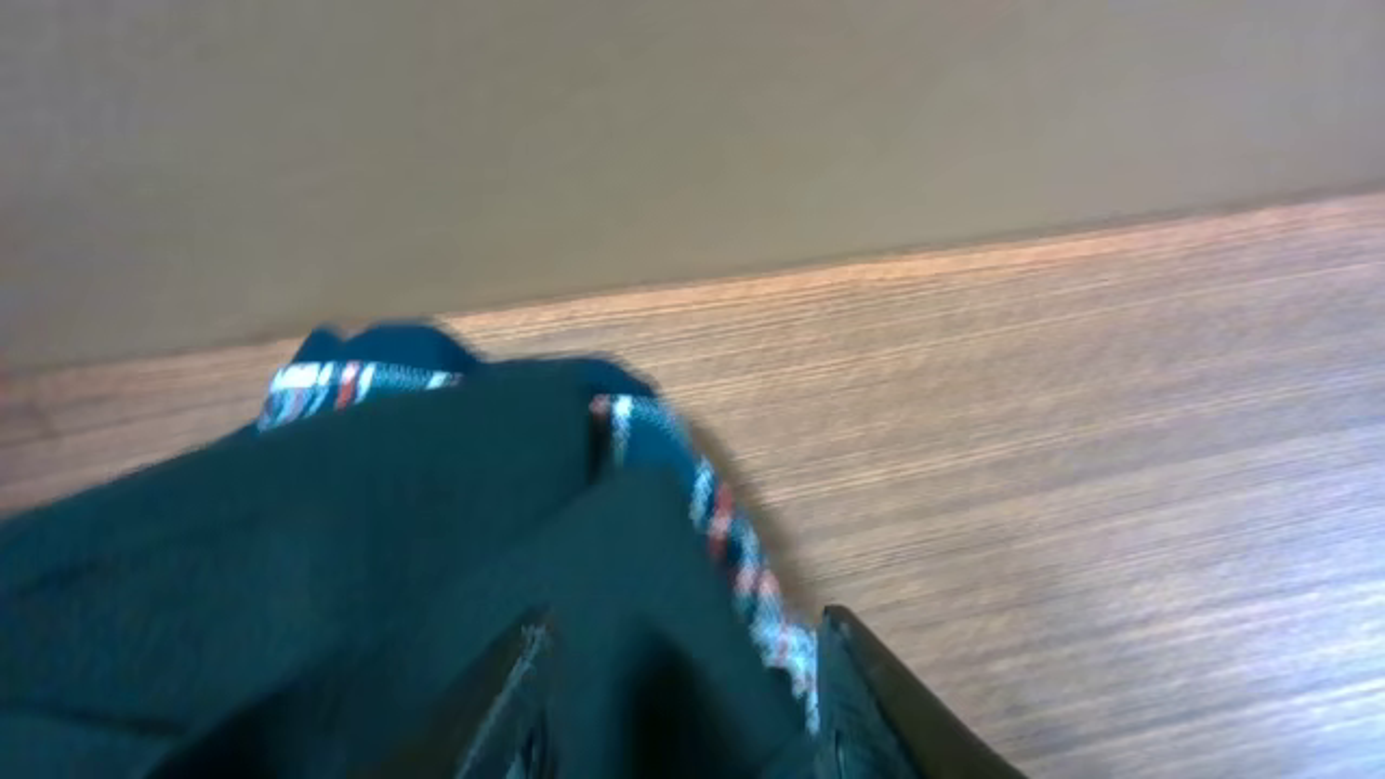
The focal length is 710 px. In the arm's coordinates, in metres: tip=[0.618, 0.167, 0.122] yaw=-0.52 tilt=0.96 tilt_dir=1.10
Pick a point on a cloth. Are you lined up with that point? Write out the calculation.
Cloth: at (401, 358)
Spot straight below the gripper: (720, 710)
Error right in the picture ≈ -0.080 m
Error up in the picture ≈ 0.079 m
Picture right, in the arm's axes = (cos(yaw), sin(yaw)) = (cos(-0.52), sin(-0.52)) = (0.868, -0.497)
Picture up, in the arm's axes = (-sin(yaw), cos(yaw)) = (0.497, 0.868)
Move = error right × picture right + error up × picture up = -0.080 × (0.868, -0.497) + 0.079 × (0.497, 0.868) = (-0.030, 0.108) m
New position = tip + move = (0.618, 0.167) + (-0.030, 0.108) = (0.588, 0.275) m
Length of the move = √((-0.030)² + 0.108²) = 0.112 m
Lined up (within 0.02 m)? 0.112 ≥ 0.02, so no
